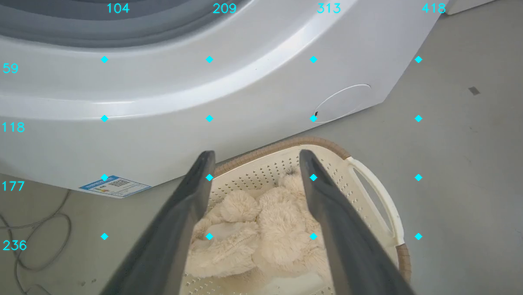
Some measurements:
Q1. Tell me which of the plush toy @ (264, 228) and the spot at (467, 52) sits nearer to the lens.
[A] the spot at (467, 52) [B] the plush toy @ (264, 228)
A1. [B]

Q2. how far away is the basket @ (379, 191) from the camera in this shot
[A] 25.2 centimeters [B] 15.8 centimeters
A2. [A]

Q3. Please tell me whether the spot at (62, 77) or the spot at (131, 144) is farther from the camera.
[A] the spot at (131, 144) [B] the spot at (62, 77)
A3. [A]

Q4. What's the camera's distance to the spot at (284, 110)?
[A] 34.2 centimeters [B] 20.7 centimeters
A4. [A]

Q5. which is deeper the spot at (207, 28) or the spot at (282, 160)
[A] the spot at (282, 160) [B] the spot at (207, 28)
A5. [A]

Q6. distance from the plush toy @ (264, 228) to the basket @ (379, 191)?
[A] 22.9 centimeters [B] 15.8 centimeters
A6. [B]

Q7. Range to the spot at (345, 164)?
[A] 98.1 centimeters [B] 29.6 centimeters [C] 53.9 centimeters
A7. [B]

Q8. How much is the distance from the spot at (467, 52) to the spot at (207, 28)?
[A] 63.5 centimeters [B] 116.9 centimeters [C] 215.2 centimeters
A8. [A]

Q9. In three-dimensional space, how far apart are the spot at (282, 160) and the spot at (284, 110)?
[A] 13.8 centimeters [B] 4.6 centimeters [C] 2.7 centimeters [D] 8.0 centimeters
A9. [D]

